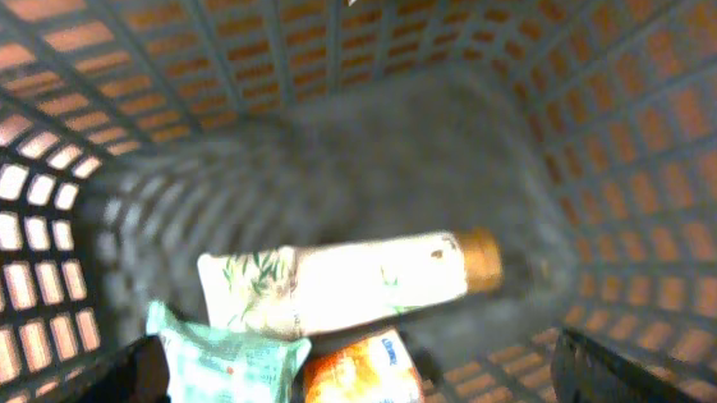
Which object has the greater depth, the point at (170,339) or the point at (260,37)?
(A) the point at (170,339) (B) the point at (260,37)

A

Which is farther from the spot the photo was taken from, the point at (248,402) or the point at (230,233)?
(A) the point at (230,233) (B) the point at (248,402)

A

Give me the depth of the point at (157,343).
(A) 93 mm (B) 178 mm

A

